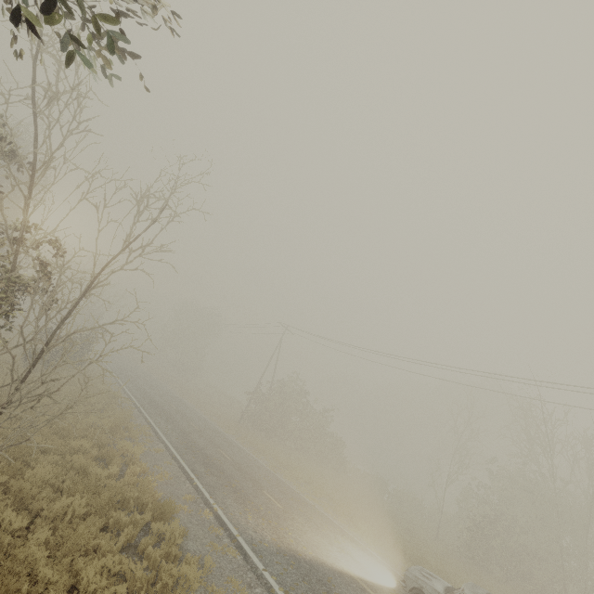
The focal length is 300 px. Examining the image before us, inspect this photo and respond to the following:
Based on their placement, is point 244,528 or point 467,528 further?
point 467,528

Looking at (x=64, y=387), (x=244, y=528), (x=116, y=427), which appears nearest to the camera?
(x=244, y=528)

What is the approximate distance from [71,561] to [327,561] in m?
7.73

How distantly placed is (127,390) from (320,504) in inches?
683

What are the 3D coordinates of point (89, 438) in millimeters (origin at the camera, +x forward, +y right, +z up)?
(11539, -8059, -5499)

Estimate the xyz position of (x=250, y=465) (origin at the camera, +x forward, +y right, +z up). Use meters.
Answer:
(17.69, -2.79, -10.03)

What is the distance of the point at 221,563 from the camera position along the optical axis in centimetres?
799

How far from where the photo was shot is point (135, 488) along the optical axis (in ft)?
29.7

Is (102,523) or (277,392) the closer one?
(102,523)

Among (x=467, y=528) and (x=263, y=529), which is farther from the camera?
(x=467, y=528)

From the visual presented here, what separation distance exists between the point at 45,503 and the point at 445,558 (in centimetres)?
1980

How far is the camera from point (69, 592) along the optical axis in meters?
5.56

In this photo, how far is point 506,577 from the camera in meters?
17.3

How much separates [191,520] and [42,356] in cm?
669

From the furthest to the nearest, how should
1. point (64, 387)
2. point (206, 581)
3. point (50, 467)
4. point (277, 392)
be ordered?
point (277, 392)
point (64, 387)
point (50, 467)
point (206, 581)

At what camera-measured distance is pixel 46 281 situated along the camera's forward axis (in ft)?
26.5

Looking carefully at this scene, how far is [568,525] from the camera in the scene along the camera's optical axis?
16.6 meters

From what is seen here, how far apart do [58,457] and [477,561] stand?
72.2 feet

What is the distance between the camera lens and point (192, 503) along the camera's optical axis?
10594 millimetres

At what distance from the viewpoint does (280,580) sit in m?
8.08

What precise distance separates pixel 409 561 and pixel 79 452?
15.2 m
